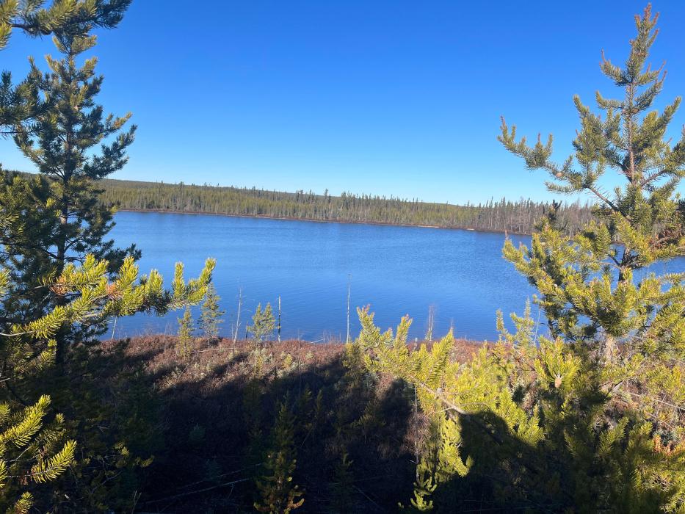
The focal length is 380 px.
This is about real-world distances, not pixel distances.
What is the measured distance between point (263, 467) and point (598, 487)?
433 cm

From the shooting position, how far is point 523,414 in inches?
121

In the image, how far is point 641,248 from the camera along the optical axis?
4.48 metres

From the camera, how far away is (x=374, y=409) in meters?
7.88

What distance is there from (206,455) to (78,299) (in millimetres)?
5238

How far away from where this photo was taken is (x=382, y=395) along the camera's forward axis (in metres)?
9.76

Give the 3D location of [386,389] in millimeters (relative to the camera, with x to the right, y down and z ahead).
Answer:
(1193, 3588, 10195)

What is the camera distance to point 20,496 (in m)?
3.19

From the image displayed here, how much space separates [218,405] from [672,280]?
8.46 metres

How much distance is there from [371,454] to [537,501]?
14.0 feet

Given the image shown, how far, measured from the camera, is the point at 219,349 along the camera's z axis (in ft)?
44.9

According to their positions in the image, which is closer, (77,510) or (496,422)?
(496,422)

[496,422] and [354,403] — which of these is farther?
[354,403]

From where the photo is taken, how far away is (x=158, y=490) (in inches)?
222

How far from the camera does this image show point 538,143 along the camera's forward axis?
5.53 meters

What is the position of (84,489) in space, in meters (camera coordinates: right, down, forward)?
(-2.66, 2.39, 3.87)

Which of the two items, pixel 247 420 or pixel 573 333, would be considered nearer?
pixel 573 333

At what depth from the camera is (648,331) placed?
3.59 metres

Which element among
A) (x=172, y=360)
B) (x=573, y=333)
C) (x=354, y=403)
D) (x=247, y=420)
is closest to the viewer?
(x=573, y=333)

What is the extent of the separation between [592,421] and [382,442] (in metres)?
5.31

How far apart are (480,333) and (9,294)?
22696 millimetres

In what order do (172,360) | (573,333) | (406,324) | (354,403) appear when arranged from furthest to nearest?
(172,360) > (354,403) > (573,333) > (406,324)

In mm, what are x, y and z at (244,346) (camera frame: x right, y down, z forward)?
(-3807, 3506, 14680)
